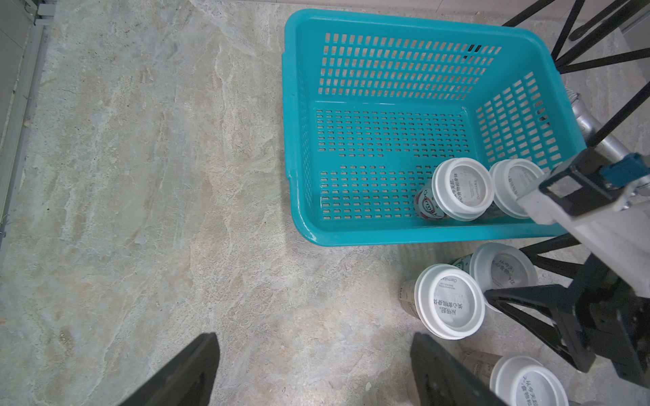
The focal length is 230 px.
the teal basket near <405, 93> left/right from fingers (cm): right: 13.8
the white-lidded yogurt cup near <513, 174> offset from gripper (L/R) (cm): right: 23.9
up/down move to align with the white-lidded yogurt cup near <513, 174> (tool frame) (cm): up: 0.2
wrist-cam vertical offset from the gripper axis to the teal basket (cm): up: 8.2
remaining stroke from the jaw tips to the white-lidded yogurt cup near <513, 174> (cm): 20.3
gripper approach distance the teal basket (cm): 33.2
